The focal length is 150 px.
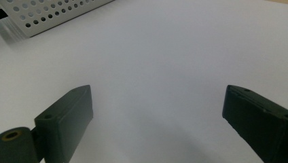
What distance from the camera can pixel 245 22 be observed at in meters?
0.249

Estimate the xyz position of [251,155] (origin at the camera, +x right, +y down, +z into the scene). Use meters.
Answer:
(0.089, 0.062, 0.121)

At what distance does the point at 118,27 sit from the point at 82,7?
0.408ft

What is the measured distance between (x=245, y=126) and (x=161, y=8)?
30.7cm

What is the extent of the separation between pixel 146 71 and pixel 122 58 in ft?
0.159

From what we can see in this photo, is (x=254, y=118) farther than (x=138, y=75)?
No

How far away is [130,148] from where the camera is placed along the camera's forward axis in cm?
13.6

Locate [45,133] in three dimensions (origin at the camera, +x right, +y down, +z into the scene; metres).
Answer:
(-0.040, 0.021, 0.060)

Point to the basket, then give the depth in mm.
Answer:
[51, 13], 302 mm

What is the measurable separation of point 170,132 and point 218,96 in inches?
2.73

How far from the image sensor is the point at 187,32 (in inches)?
9.84

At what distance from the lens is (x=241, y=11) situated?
0.273m

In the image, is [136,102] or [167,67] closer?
[136,102]

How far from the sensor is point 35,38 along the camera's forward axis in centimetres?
29.7

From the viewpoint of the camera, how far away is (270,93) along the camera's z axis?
15.6cm

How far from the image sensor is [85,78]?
0.203 metres

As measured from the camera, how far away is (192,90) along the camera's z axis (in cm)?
17.0

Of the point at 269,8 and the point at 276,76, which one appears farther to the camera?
the point at 269,8
